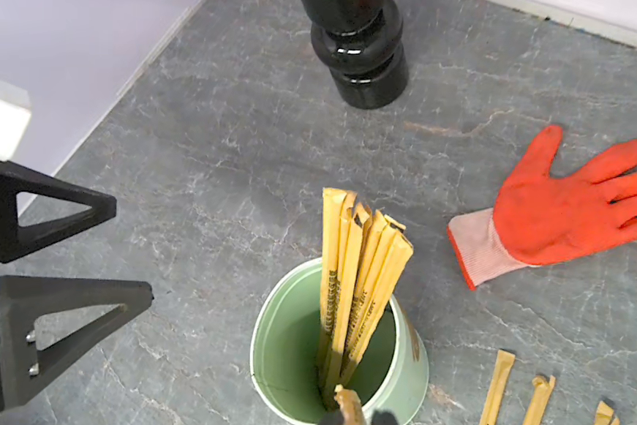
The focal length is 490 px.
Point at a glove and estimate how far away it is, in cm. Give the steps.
Pixel: (553, 219)
Opposite edges: (545, 128), (583, 255)
Apparent size = sqrt((583 - 545)^2 + (255 - 128)^2) = 133 px
Actual size ≈ 13.1 cm
Distance from the camera = focal length * actual size / apparent size = 490 * 13.1 / 133 = 48.3 cm
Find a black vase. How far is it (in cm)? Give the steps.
Pixel: (354, 15)
Opposite edges: (311, 36), (397, 10)
Apparent size = sqrt((397 - 311)^2 + (36 - 10)^2) = 90 px
Actual size ≈ 9.4 cm
Distance from the camera = focal length * actual size / apparent size = 490 * 9.4 / 90 = 51.2 cm
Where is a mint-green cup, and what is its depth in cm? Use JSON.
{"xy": [387, 384], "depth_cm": 31.6}
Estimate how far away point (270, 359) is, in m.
0.359
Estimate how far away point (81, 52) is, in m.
0.672
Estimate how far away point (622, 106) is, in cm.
52.0
